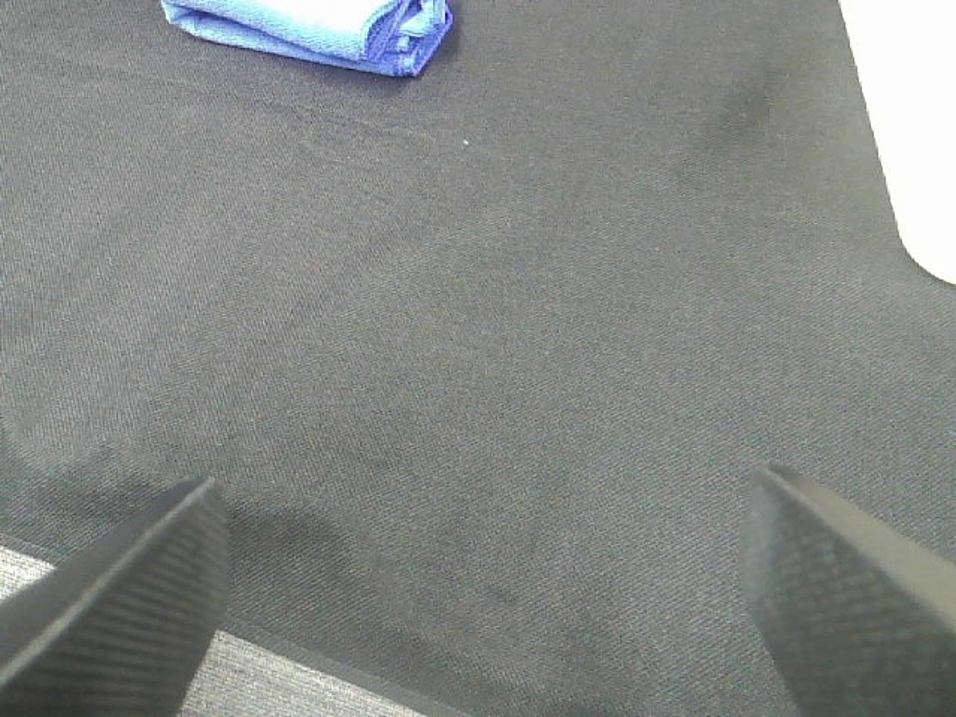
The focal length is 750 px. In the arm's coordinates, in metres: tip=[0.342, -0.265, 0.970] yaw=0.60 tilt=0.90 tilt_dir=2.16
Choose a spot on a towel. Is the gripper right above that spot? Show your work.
Towel: at (311, 24)
Spot straight below the gripper: (457, 681)
Offset right in the picture ≈ -0.092 m
Offset up in the picture ≈ 0.361 m
Picture right, in the arm's axes = (cos(yaw), sin(yaw)) = (cos(0.60), sin(0.60)) = (0.825, 0.565)
Picture up, in the arm's axes = (-sin(yaw), cos(yaw)) = (-0.565, 0.825)
Move = offset right · picture right + offset up · picture up = -0.092 · (0.825, 0.565) + 0.361 · (-0.565, 0.825) = (-0.280, 0.246) m
New position = tip + move = (0.342, -0.265) + (-0.280, 0.246) = (0.062, -0.019) m
Length of the move = √((-0.280)² + 0.246²) = 0.373 m
Lined up (within 0.02 m)? 0.373 ≥ 0.02, so no
